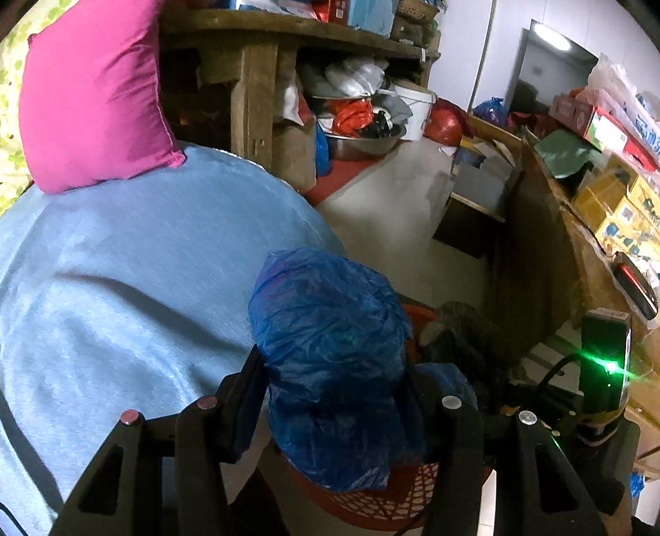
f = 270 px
**which one closer to camera, pixel [383, 212] or pixel [418, 282]?**
pixel [418, 282]

**Locate a light blue bedsheet with one point.**
[129, 287]

**Quick one: depth of the crumpled blue plastic bag at [327, 322]?**
9.8 cm

**Could you estimate how far pixel [410, 433] is from the camera?**
7.8 cm

